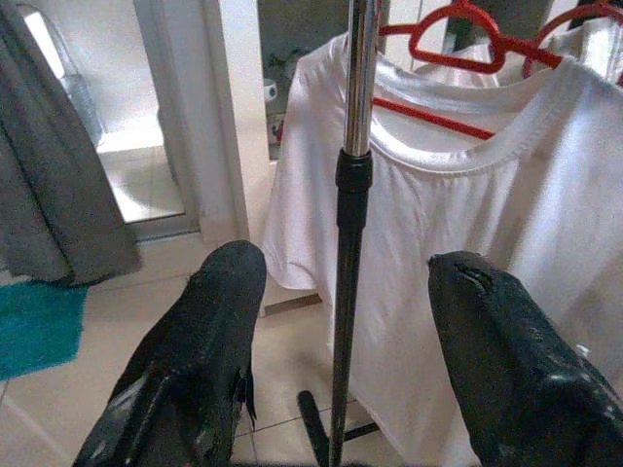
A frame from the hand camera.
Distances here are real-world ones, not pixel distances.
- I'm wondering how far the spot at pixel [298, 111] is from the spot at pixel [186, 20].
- 66 centimeters
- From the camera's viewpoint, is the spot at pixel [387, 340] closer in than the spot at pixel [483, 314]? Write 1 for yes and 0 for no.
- 0
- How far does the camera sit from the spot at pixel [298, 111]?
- 45 centimeters
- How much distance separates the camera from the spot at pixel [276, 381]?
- 96 centimeters
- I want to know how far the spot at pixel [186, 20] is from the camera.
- 92 centimeters
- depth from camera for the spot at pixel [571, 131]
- 26 centimeters
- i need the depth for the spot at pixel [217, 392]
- 7 centimeters
